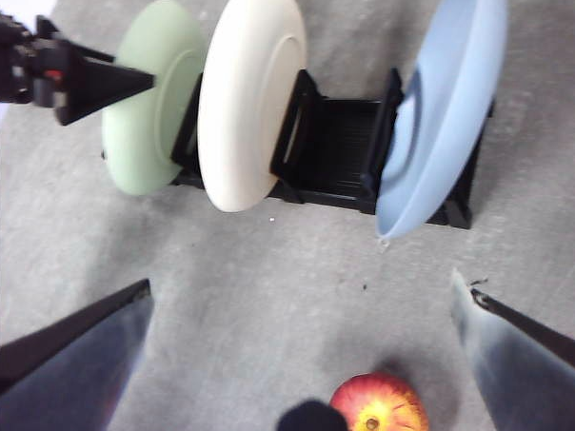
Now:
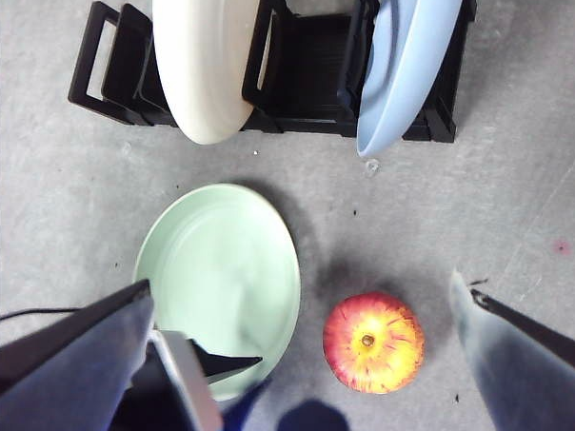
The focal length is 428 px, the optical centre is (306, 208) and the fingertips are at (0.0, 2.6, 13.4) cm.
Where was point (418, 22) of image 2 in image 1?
[451, 119]
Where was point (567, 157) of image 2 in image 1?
[574, 252]
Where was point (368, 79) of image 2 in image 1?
[390, 162]
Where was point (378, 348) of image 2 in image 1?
out of view
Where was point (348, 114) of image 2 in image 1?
[369, 193]
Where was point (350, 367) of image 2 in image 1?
out of view
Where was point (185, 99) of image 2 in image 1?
[216, 167]
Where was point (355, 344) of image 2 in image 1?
[359, 428]
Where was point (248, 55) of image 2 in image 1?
[279, 133]
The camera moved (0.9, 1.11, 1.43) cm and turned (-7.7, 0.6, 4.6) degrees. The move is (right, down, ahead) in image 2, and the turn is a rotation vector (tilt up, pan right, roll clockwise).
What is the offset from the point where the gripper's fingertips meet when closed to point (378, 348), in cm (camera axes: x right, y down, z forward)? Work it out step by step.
In image 1: out of view, so can't triangulate
Estimated depth ≈ 29.2 cm
Right of the camera = (x − centre x) × depth / focal length = (378 − 306) × 29.2 / 428 = 4.9 cm
Down from the camera = (y − centre y) × depth / focal length = (348 − 208) × 29.2 / 428 = 9.6 cm
Offset = (right, down, depth) − fingertips = (4.9, 9.6, 29.2) − (0.0, 2.6, 13.4) = (4.9, 7.0, 15.8) cm
Would the fingertips close on that exact spot? no
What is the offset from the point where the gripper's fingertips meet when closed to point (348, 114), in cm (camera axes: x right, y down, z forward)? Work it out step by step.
In image 1: (369, 193)
Lens distortion: small
With the camera's turn undone = (369, 193) rotated by (7.7, -0.6, -4.6) degrees = (362, 130)
Disparity in y = 130 − 114 = 16 px
Pixels from centre = 130 − 208 = -78 px
Depth = (focal length × move down − pixels from centre × move ahead) / disparity = (428 × 1.11 − (-78) × 1.43) / 16 = (475.08 − (-111.54)) / 16 = 586.62 / 16 = 36.7 cm
Right of the camera = (x − centre x) × depth / focal length = (348 − 306) × 36.7 / 428 = 3.6 cm
Down from the camera = (y − centre y) × depth / focal length = (114 − 208) × 36.7 / 428 = -8.1 cm
Offset = (right, down, depth) − fingertips = (3.6, -8.1, 36.7) − (0.0, 2.6, 13.4) = (3.6, -10.7, 23.3) cm
Would the fingertips close on that exact spot? no
